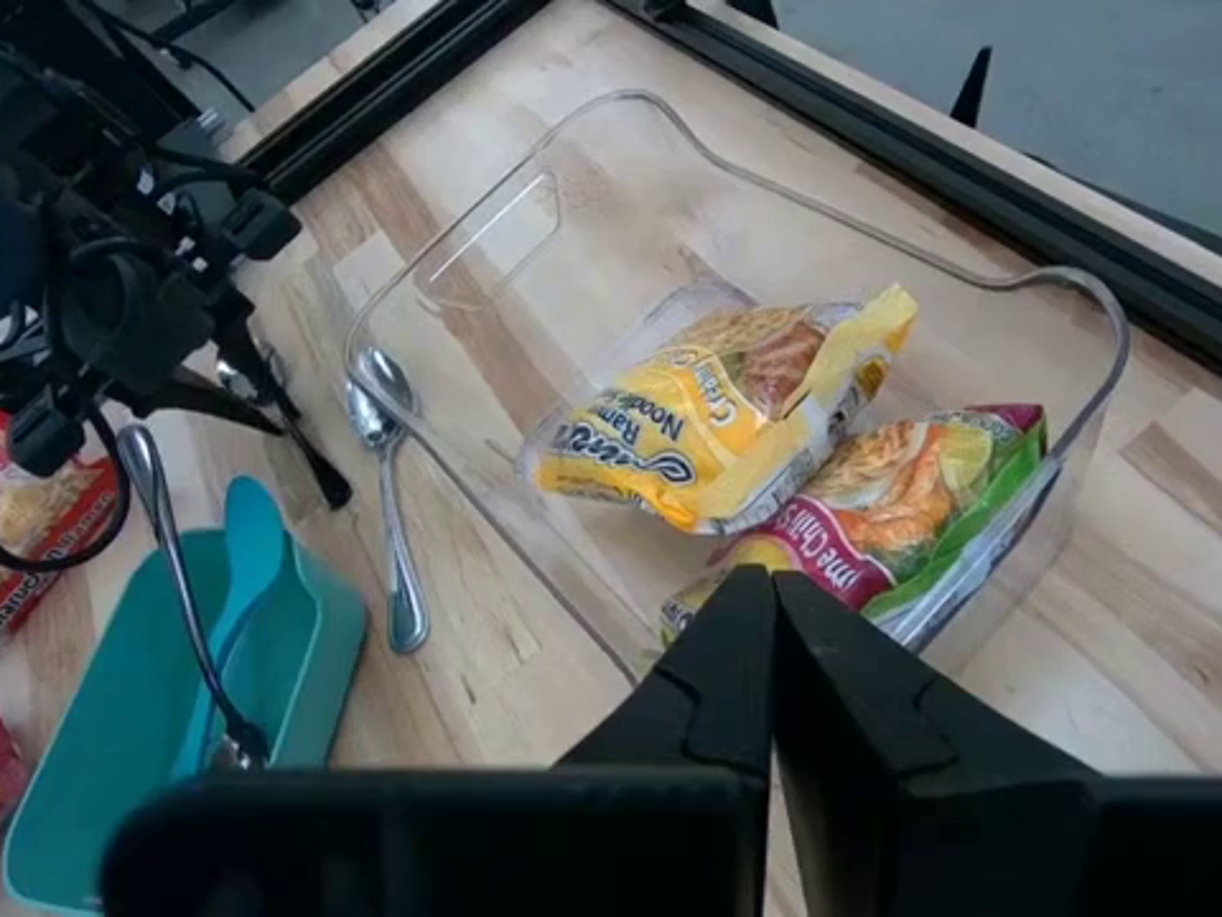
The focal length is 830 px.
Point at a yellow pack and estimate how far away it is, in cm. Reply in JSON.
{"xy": [709, 431], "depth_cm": 27.4}
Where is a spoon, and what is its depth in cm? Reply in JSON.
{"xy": [375, 424], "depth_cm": 44.8}
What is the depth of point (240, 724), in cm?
36.4
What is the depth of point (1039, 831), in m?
0.039
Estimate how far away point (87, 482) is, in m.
0.499
